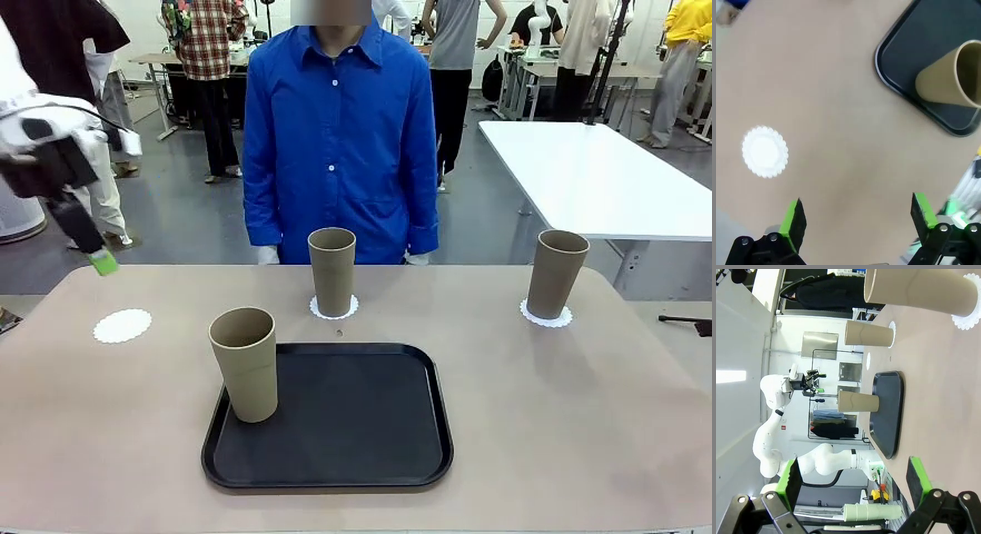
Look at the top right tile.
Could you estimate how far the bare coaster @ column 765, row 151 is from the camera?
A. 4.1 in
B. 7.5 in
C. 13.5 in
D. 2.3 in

C

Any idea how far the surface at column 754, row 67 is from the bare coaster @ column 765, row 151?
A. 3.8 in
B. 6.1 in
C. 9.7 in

B

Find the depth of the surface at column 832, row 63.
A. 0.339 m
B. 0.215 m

A

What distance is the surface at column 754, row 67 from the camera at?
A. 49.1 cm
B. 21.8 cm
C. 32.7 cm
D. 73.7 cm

C

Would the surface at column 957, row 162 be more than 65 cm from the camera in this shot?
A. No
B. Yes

A

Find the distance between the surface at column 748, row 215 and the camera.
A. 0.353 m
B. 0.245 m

A

